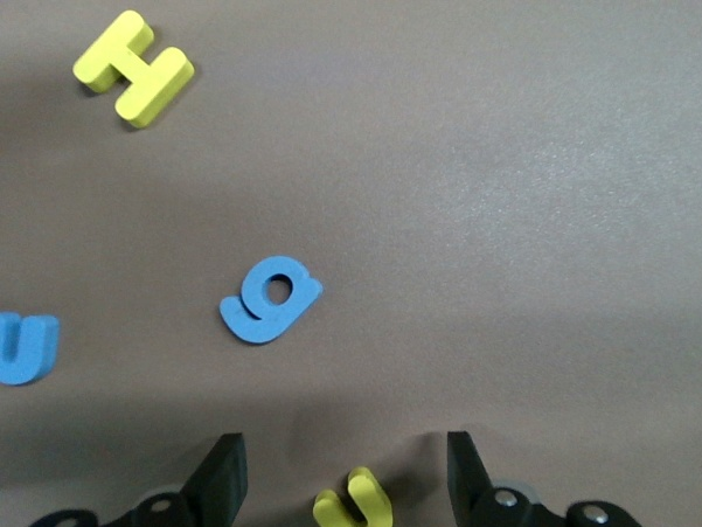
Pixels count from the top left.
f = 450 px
Relative to the gripper, where exactly is the small yellow u-shaped letter at (x=376, y=517): left/right, above/below, ahead/behind?
1.1 cm to the right, 1.9 cm down, 1.3 cm back
